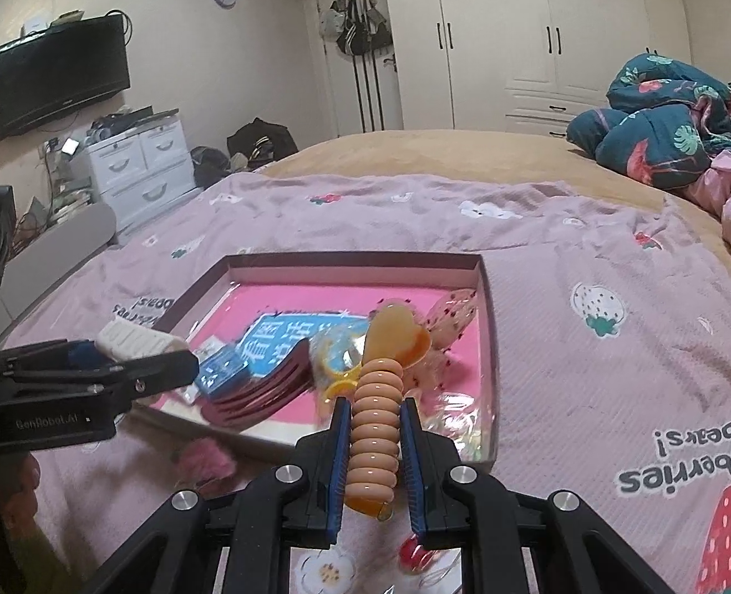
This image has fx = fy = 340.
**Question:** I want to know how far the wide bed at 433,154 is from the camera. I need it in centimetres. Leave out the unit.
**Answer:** 98.2

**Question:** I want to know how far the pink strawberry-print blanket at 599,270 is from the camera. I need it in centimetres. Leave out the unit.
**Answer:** 32.0

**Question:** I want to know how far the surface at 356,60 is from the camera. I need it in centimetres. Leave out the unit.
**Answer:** 271.8

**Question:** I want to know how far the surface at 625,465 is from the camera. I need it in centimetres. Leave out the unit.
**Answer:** 14.9

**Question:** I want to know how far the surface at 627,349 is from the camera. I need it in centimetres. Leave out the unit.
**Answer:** 22.4

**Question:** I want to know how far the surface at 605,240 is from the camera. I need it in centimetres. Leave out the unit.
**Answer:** 37.7

